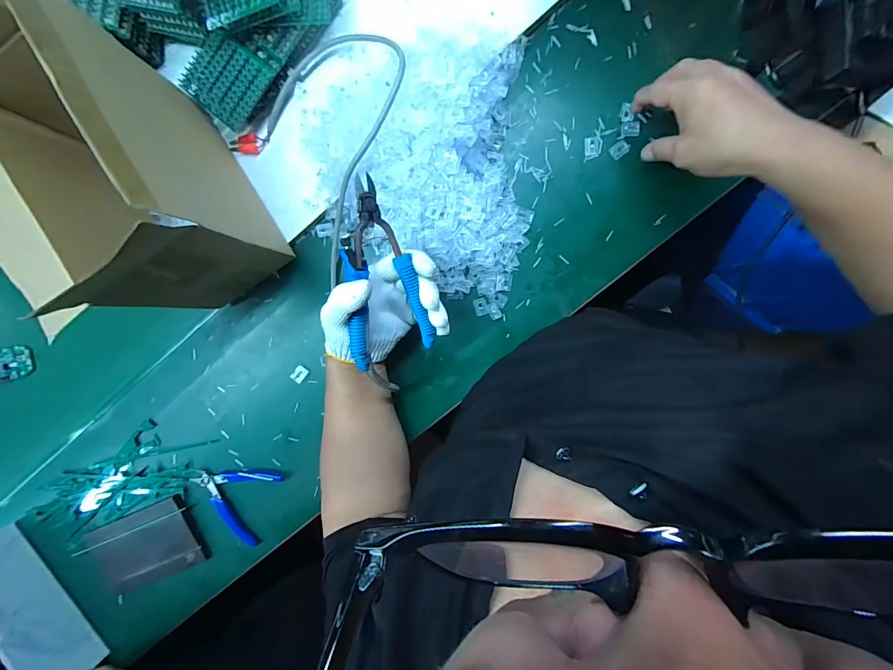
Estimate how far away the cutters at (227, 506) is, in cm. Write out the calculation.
Edges: (191, 479), (285, 479)
Physical size ≈ 12.4 cm
Apparent size = 285 − 191 = 94 px
Focal length ≈ 380 px
Distance = focal length × physical size / apparent size = 380 × 12.4 / 94 = 50.1 cm
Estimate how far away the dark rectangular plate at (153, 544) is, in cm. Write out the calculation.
Edges: (97, 568), (195, 526)
Physical size ≈ 14.5 cm
Apparent size = √((195 − 97)² + (568 − 526)²) = 107 px
Distance = focal length × physical size / apparent size = 380 × 14.5 / 107 = 51.5 cm
